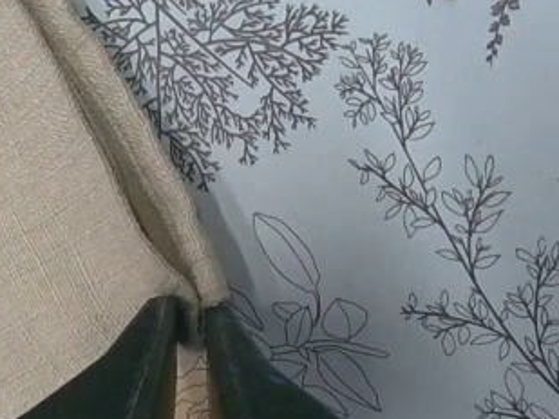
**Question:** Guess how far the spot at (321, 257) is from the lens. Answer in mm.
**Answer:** I'd estimate 151 mm.

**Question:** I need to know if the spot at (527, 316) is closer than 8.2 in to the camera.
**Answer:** yes

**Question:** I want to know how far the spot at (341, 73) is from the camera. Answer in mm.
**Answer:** Its depth is about 145 mm.

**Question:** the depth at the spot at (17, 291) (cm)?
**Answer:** It's about 15.7 cm away.

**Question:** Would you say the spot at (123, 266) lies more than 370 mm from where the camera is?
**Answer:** no

